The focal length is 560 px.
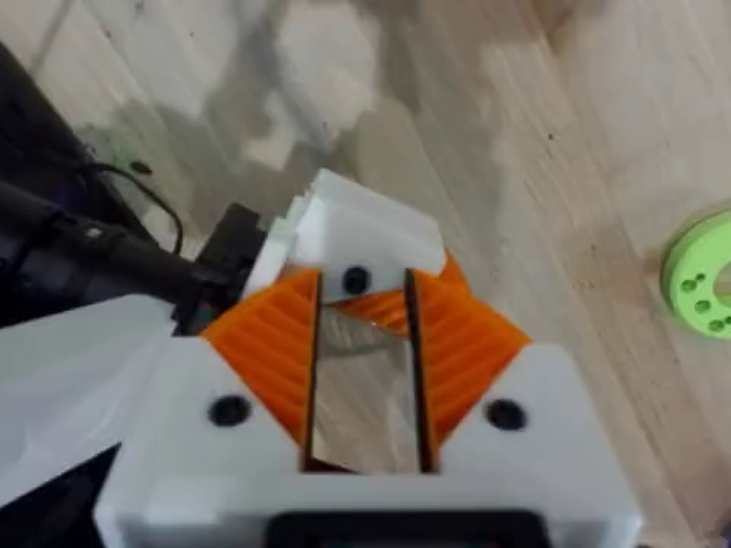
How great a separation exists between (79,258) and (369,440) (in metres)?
0.319

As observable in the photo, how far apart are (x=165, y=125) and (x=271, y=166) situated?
0.241 ft

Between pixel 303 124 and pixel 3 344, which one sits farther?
pixel 303 124

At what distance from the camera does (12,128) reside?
35.5 cm

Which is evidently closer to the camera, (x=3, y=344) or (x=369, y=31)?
(x=3, y=344)

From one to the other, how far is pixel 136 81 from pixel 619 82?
29.7cm

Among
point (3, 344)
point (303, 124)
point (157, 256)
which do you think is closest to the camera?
point (3, 344)

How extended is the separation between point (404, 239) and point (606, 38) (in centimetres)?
22.3

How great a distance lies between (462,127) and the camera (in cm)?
35.0

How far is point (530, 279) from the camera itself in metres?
0.392

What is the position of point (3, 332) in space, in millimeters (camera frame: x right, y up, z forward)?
(-101, -16, 154)

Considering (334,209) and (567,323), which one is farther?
(567,323)

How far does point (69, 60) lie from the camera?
346 mm

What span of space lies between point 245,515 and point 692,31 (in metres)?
0.353

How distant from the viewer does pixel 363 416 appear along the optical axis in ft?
1.483

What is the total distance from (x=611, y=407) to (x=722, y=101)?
0.759ft

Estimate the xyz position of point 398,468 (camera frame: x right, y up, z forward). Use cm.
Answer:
(2.7, -16.4, 47.3)

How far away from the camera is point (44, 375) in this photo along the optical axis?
0.496 ft

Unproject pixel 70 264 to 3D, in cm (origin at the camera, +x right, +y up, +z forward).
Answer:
(-10.4, 0.4, 19.5)

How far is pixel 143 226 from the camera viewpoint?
392mm

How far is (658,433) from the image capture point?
0.442m

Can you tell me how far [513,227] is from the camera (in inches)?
14.82

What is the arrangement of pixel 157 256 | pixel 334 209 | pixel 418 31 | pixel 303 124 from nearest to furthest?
pixel 334 209, pixel 157 256, pixel 418 31, pixel 303 124
